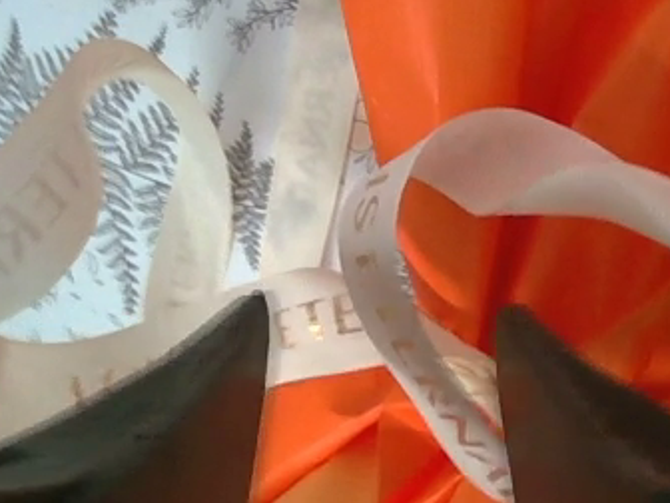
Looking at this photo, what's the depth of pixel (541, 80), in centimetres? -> approx. 17.0 cm
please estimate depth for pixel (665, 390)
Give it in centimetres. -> approx. 15.4 cm
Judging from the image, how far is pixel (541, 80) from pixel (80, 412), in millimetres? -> approx. 121 mm
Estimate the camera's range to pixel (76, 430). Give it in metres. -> approx. 0.087 m
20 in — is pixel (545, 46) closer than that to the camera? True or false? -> true
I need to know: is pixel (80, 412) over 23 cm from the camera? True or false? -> false
